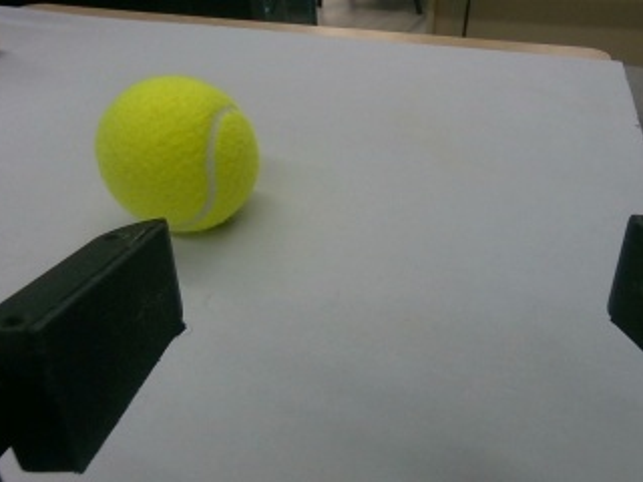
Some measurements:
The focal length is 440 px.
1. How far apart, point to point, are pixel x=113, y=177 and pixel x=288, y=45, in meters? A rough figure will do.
0.29 metres
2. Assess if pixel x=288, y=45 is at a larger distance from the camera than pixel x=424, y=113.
yes
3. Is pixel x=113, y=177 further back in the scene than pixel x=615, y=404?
yes
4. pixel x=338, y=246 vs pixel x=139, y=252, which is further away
pixel x=338, y=246
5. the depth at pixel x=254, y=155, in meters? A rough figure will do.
0.19 metres
